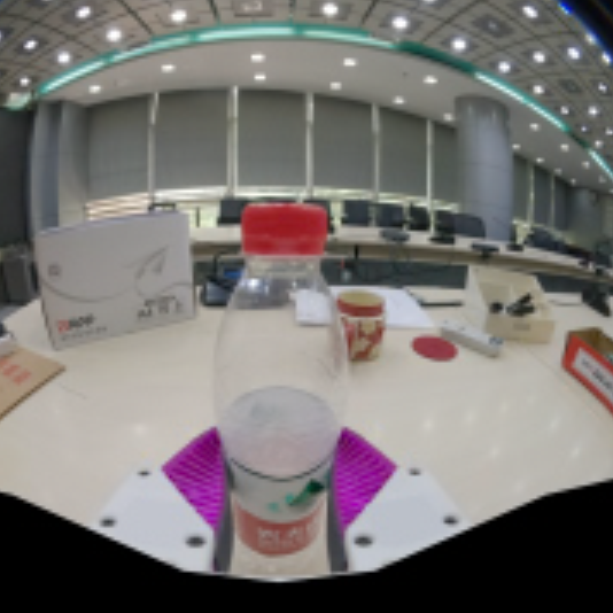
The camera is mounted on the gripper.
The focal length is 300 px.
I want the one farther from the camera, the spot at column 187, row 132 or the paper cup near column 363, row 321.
The spot at column 187, row 132
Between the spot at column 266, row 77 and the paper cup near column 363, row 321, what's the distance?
484.7 cm
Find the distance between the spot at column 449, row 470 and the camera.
25.5 cm
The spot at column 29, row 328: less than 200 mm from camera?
No
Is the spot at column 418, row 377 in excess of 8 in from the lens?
Yes
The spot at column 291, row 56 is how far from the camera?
288.4 cm
